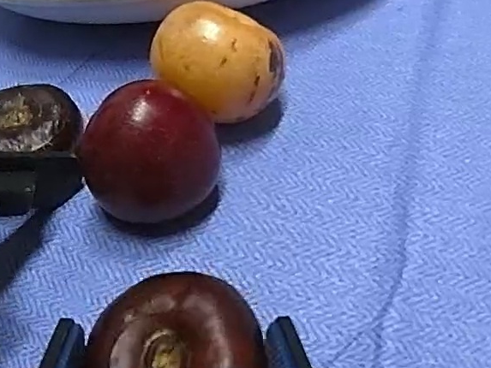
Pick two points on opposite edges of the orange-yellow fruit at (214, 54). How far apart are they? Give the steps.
Real size ≈ 4.3 cm
Opposite edges: (165, 17), (273, 98)
Apparent size = √((273 − 165)² + (98 − 17)²) = 135 px
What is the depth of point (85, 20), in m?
0.204
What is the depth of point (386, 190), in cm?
14.9
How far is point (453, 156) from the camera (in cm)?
15.1
